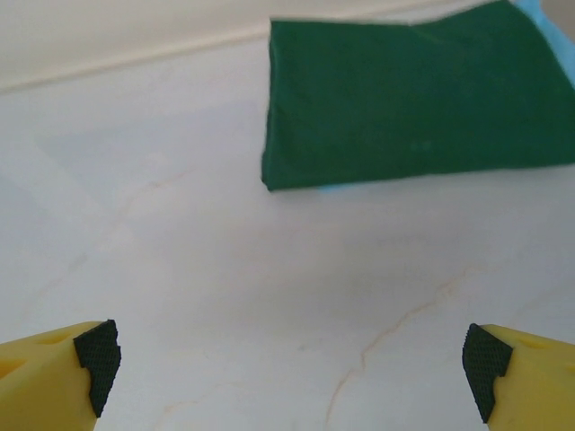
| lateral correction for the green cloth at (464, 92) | right |
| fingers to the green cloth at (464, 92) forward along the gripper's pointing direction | 25.5 cm |
